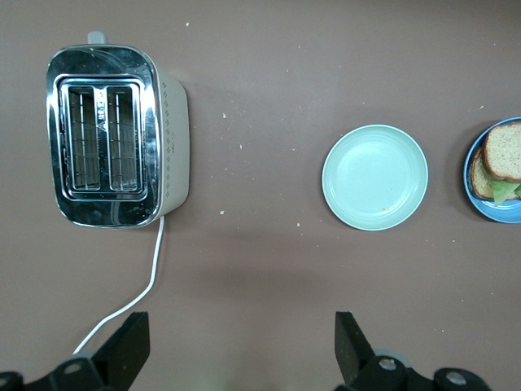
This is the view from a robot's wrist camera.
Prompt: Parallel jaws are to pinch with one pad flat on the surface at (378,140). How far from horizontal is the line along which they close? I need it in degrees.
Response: 80

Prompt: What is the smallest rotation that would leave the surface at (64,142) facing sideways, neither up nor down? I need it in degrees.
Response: 82

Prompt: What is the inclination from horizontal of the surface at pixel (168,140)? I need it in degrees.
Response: 90

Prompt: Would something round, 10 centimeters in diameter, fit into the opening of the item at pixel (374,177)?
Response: Yes.

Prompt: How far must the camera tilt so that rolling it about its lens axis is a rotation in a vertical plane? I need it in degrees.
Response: 83

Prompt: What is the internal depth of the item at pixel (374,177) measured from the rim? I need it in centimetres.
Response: 1

